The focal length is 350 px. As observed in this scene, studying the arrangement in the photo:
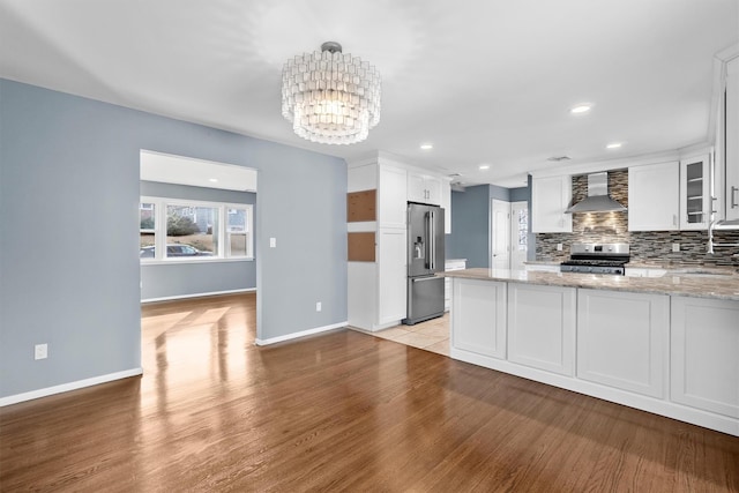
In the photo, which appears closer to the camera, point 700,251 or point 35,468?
point 35,468

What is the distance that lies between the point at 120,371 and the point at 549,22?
4.23m

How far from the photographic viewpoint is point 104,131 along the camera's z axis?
3.09 metres

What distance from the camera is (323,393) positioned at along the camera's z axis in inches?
114

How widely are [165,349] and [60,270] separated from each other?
1.55 m

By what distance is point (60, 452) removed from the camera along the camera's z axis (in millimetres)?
2094

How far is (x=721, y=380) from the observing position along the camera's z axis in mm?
2305

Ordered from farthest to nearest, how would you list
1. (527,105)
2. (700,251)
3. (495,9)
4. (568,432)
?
(700,251) → (527,105) → (568,432) → (495,9)

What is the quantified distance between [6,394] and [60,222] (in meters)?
1.36

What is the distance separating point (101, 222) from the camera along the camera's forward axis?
3088 millimetres

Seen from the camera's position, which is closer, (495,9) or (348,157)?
(495,9)

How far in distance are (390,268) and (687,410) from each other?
10.6 ft

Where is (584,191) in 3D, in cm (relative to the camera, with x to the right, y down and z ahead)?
(333, -86, 543)

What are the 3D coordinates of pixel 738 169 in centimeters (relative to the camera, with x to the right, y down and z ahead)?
(217, -45, 206)

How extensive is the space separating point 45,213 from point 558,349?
4.38m

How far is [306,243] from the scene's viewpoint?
15.2 ft

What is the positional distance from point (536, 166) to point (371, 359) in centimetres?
406

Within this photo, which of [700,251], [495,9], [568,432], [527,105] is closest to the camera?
[495,9]

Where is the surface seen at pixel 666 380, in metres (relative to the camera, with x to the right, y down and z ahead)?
(2.12, 0.96, 2.50)

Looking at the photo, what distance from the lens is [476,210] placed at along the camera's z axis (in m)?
7.70

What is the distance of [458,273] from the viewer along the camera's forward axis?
3.69m

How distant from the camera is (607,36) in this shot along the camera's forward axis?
2.09 meters

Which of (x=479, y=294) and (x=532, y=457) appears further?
(x=479, y=294)
